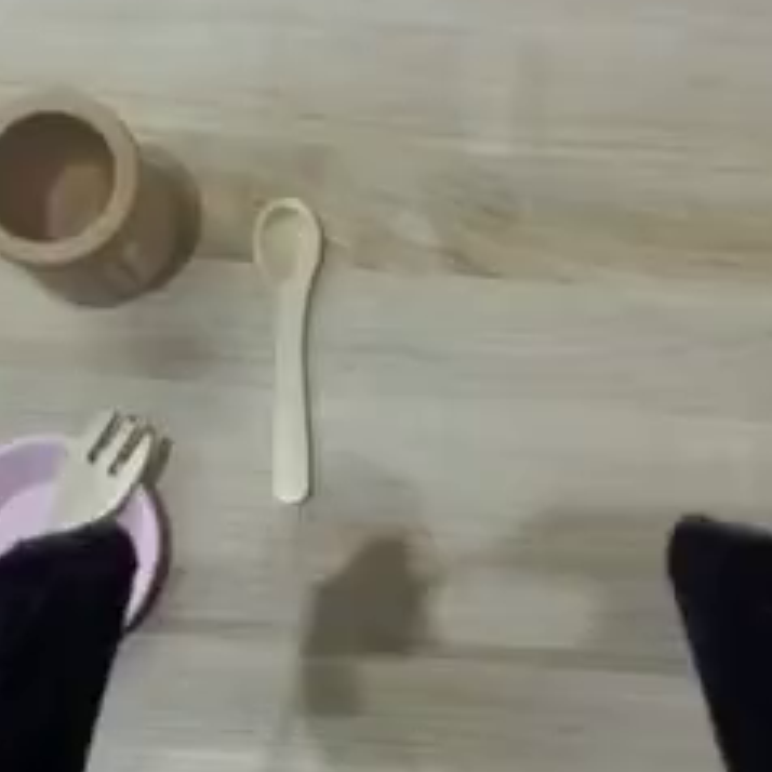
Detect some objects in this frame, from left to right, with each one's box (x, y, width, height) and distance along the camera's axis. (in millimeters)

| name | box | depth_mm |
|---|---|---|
| wooden fork | [49, 412, 110, 120] | 410 |
| wooden spoon | [253, 198, 71, 305] | 431 |

